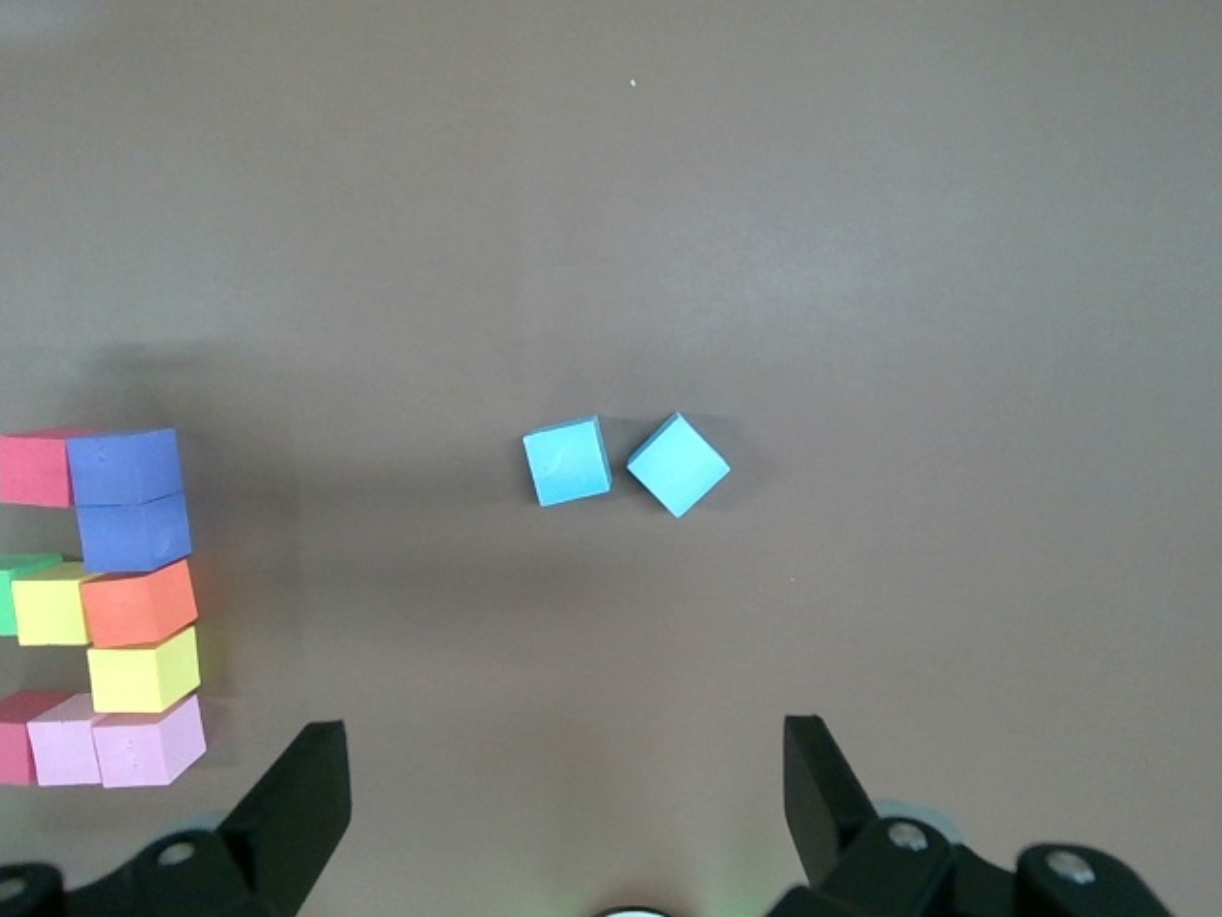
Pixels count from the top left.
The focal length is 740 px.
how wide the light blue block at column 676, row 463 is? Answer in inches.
2.6 inches
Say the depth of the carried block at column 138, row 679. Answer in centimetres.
65.5 centimetres
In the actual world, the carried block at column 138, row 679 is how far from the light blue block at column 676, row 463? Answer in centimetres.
51.7 centimetres
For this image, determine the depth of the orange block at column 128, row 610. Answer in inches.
25.4 inches
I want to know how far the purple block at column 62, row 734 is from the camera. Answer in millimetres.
662 millimetres
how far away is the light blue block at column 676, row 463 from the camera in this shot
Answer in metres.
0.607 metres
